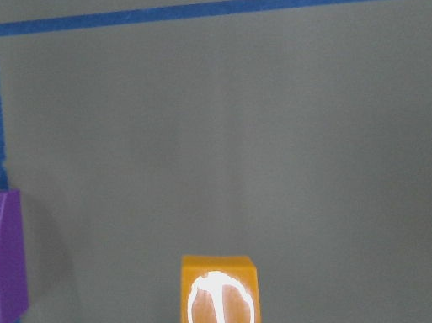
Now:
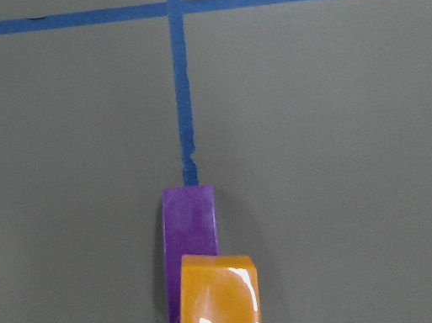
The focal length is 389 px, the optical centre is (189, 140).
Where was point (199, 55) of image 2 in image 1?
[9, 76]
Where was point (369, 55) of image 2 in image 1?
[156, 78]
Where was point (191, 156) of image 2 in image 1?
[3, 164]
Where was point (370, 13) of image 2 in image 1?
[160, 39]
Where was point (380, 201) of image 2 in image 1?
[156, 208]
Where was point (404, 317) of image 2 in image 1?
[169, 302]
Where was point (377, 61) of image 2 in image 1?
[163, 85]
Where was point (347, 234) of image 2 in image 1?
[127, 233]
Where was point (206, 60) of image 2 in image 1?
[16, 80]
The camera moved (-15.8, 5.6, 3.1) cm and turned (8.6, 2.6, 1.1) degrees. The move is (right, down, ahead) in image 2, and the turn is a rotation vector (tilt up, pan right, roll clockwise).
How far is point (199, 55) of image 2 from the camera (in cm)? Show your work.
Match in image 1: (9, 76)
Lens distortion: small
Corrected for the turn = (9, 76) rotated by (-8.6, -2.6, -1.1) degrees = (-11, 138)
Disparity in x = -11 - 199 = -210 px
Pixels from centre = -11 - 189 = -200 px
Depth = (focal length * move right - pixels from centre * move ahead) / disparity = (389 * (-15.8) - (-200) * 3.1) / (-210) = (-6146.2 - (-620)) / (-210) = -5526.2 / (-210) = 26.3 cm
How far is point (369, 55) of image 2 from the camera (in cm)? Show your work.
Match in image 1: (156, 78)
Lens distortion: small
Corrected for the turn = (156, 78) rotated by (-8.6, -2.6, -1.1) degrees = (138, 138)
Disparity in x = 138 - 369 = -231 px
Pixels from centre = 138 - 189 = -51 px
Depth = (focal length * move right - pixels from centre * move ahead) / disparity = (389 * (-15.8) - (-51) * 3.1) / (-231) = (-6146.2 - (-158.1)) / (-231) = -5988.1 / (-231) = 25.9 cm
